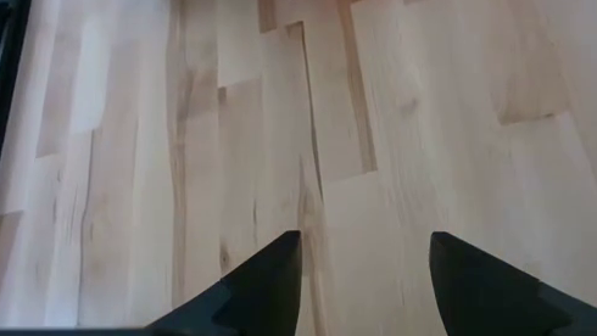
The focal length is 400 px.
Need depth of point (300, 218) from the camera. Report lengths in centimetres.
28.8 centimetres.
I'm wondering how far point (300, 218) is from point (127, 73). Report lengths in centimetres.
25.3 centimetres.
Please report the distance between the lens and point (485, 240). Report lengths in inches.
9.2 inches.
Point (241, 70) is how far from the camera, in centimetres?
35.8 centimetres.
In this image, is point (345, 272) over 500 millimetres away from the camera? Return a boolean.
False
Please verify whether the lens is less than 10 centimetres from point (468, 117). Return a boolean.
False
